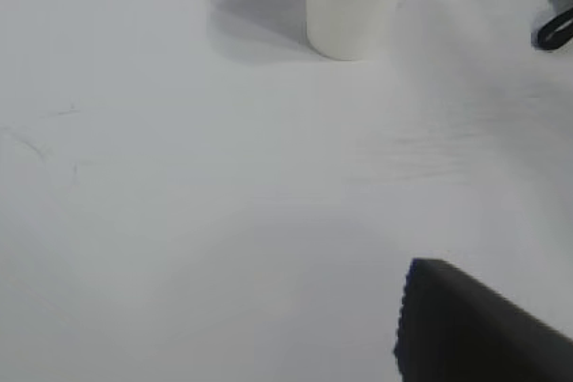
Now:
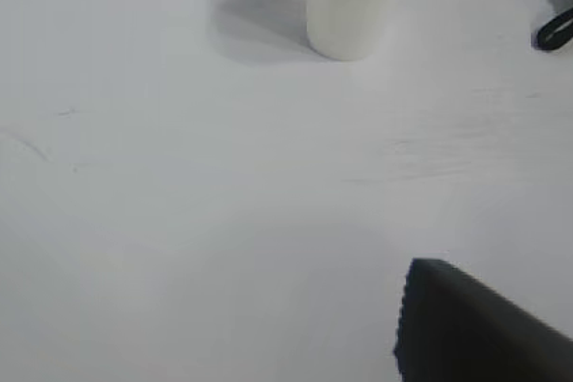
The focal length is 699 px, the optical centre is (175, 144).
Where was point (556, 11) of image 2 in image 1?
[556, 11]
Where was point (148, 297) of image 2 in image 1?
[147, 297]
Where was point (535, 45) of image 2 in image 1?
[536, 45]
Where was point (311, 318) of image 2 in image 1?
[310, 319]
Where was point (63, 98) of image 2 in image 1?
[62, 98]
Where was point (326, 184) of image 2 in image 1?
[325, 184]
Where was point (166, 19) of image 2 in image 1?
[165, 19]
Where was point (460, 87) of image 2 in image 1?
[460, 87]
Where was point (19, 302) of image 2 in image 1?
[18, 302]
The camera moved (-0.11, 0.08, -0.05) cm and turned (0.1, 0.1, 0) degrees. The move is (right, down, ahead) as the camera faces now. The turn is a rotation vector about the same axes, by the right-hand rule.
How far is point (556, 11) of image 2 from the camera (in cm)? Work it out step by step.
In image 1: (556, 11)
Lens distortion: small
With the camera's turn undone = (556, 11) rotated by (-0.1, -0.1, 0) degrees = (554, 12)
Shift in x = 554 - 556 = -2 px, too small to triangulate
Depth ≈ 49.8 cm
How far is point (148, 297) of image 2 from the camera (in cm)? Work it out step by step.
In image 1: (147, 297)
Lens distortion: small
With the camera's turn undone = (147, 297) rotated by (-0.1, -0.1, 0) degrees = (146, 298)
Shift in x = 146 - 148 = -2 px, too small to triangulate
Depth ≈ 38.8 cm
